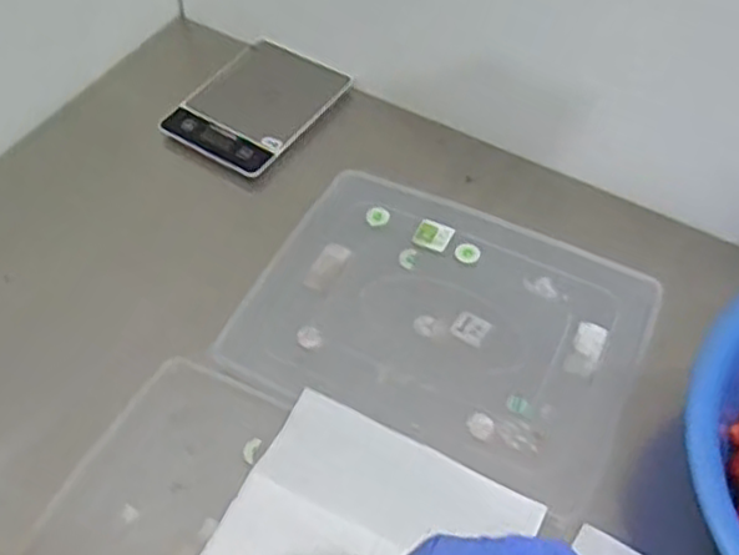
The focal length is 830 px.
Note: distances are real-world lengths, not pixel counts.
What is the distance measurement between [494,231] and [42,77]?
0.524 m

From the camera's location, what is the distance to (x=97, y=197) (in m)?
0.859

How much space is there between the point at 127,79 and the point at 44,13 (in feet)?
0.382

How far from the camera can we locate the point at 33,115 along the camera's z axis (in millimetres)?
928

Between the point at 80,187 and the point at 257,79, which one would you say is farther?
the point at 257,79

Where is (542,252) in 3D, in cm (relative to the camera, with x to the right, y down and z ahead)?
(17.1, -2.5, 83.4)

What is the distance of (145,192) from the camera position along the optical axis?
855 millimetres

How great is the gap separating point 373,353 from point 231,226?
20.1 centimetres

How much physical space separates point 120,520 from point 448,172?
477mm

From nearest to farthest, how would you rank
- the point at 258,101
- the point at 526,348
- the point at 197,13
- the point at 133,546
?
the point at 133,546 → the point at 526,348 → the point at 258,101 → the point at 197,13

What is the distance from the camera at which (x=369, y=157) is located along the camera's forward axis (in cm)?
90.0

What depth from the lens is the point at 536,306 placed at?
31.29 inches

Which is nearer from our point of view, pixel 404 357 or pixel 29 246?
pixel 404 357

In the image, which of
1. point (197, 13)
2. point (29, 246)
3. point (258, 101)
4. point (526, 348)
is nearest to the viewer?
point (526, 348)

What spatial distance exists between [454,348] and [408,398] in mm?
70

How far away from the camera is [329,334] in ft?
2.560

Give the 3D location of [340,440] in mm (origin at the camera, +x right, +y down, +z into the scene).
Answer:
(-23, 131, 671)

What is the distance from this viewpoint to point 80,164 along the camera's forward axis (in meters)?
0.880

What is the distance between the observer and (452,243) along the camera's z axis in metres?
0.845

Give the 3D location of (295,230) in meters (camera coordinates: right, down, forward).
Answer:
(-0.075, -0.048, 0.846)

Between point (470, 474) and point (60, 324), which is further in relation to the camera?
point (60, 324)

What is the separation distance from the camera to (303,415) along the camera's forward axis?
69.9 centimetres

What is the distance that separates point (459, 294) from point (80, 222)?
1.296 feet
